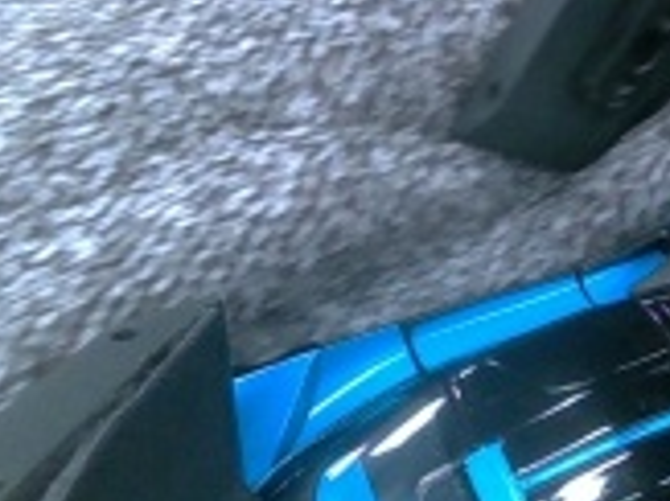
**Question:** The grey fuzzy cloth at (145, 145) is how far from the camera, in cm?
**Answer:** approx. 11 cm

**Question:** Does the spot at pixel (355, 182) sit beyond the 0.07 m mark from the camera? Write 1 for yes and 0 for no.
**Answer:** 1

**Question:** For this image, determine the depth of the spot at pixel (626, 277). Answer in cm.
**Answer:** approx. 11 cm

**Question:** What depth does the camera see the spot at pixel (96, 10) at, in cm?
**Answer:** approx. 12 cm

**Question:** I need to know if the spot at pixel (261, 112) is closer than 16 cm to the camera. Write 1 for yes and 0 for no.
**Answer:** 1

